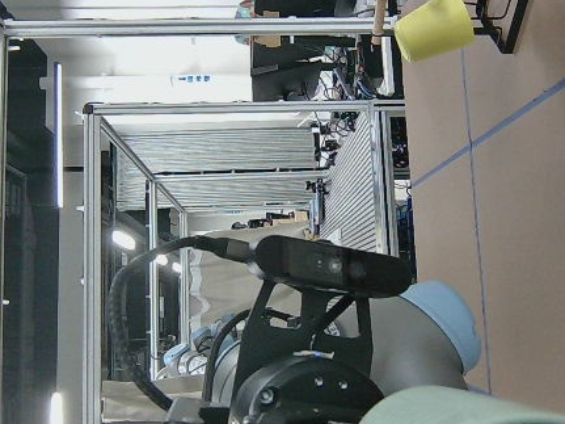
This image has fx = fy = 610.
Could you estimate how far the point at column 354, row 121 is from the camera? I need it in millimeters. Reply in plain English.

The camera's distance to the point at column 354, row 121 comes out to 2282 mm.

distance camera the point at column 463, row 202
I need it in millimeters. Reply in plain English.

In camera coordinates, the point at column 463, row 202 has a depth of 1029 mm.

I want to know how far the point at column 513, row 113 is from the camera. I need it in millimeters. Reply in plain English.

The camera's distance to the point at column 513, row 113 comes out to 814 mm.

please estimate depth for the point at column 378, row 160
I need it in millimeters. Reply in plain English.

The depth at the point at column 378, row 160 is 2041 mm.

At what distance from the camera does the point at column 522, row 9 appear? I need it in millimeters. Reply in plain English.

Relative to the camera, the point at column 522, row 9 sits at a depth of 765 mm.

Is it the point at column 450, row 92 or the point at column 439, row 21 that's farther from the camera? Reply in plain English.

In terms of distance to the camera, between the point at column 450, row 92 and the point at column 439, row 21 the larger belongs to the point at column 450, row 92.

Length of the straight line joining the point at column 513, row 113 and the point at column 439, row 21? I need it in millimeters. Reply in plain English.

In the real scene, the point at column 513, row 113 and the point at column 439, row 21 are separated by 171 mm, point to point.

